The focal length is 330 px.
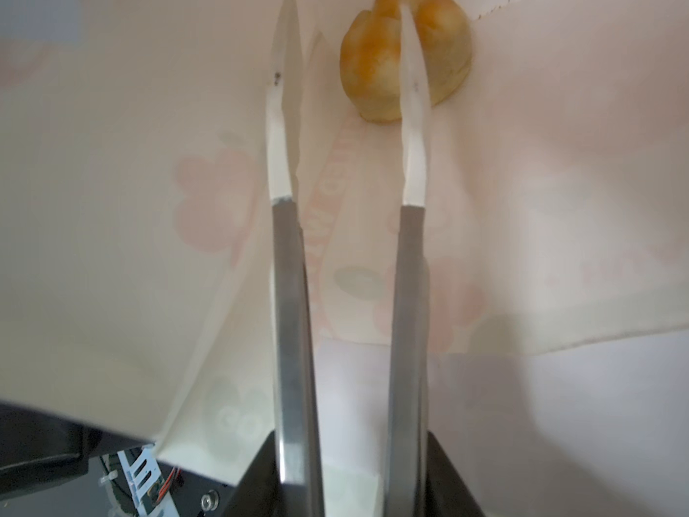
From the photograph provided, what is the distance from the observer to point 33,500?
35.6cm

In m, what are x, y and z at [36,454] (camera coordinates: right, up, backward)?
(-0.154, -0.092, -0.168)

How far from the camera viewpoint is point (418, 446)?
75 millimetres

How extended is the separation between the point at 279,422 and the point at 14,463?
0.176m

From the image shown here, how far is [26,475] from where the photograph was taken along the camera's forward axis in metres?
0.165

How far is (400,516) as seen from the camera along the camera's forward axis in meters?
0.070

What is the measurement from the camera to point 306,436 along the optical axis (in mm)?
74

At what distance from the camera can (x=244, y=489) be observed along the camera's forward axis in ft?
0.230

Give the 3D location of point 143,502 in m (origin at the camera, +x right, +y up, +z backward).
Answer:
(-0.167, -0.190, -0.276)

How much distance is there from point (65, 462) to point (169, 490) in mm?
95

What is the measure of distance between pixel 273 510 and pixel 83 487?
1.228 ft

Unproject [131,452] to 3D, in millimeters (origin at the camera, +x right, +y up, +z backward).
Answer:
(-191, -163, -299)

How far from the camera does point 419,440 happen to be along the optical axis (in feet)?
0.249

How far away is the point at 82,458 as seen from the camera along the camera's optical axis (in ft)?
0.641

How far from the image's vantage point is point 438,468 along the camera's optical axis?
0.246ft
